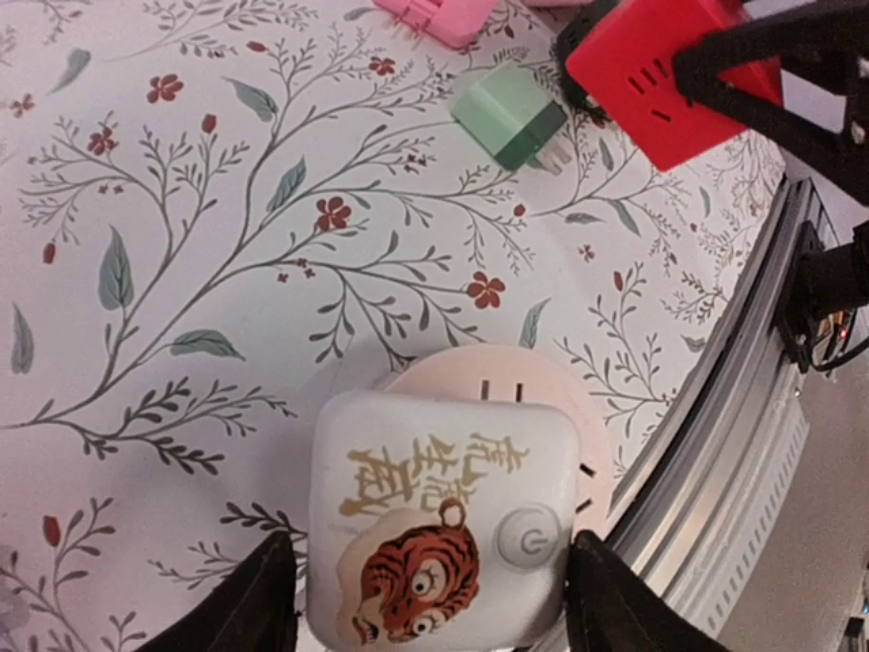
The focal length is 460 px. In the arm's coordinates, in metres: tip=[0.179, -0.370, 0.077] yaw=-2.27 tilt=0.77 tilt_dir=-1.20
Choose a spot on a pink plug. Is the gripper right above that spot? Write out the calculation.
Pink plug: at (454, 21)
Where the gripper would land: (431, 559)
Offset right in the picture ≈ 0.041 m
Offset up in the picture ≈ 0.234 m
Picture right, in the arm's axes = (cos(yaw), sin(yaw)) = (cos(-2.27), sin(-2.27)) = (-0.644, -0.765)
Picture up, in the arm's axes = (-sin(yaw), cos(yaw)) = (0.765, -0.644)
Move = offset right × picture right + offset up × picture up = 0.041 × (-0.644, -0.765) + 0.234 × (0.765, -0.644) = (0.153, -0.182) m
New position = tip + move = (0.179, -0.370) + (0.153, -0.182) = (0.332, -0.552) m
Distance to move = √(0.153² + (-0.182)²) = 0.238 m
Lined up (within 0.02 m)? 0.238 ≥ 0.02, so no
